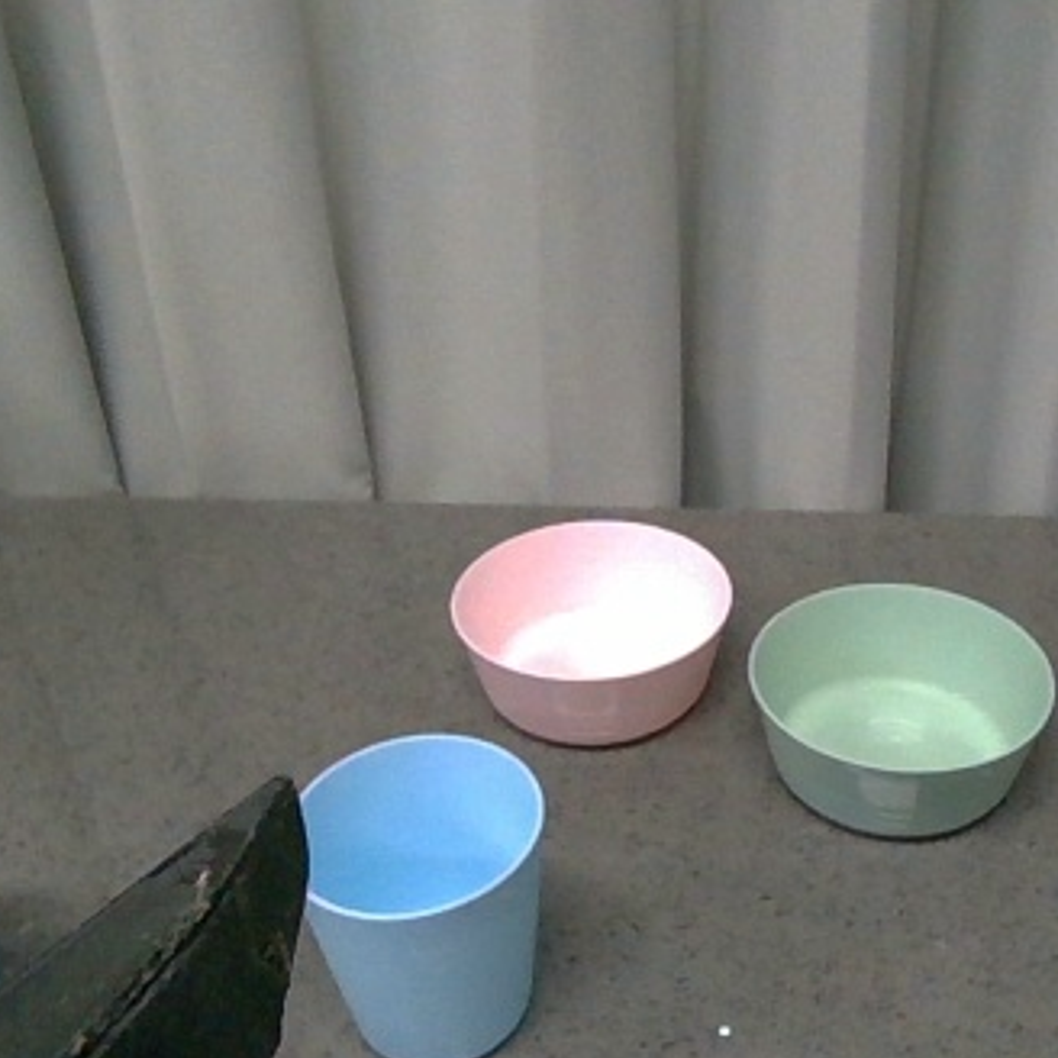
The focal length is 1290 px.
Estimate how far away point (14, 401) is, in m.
0.68
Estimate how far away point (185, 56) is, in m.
0.57
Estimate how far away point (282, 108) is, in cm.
59.2
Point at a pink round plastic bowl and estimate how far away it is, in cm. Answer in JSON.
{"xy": [588, 620], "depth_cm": 60.3}
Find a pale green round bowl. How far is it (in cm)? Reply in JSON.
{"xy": [904, 695], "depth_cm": 55.4}
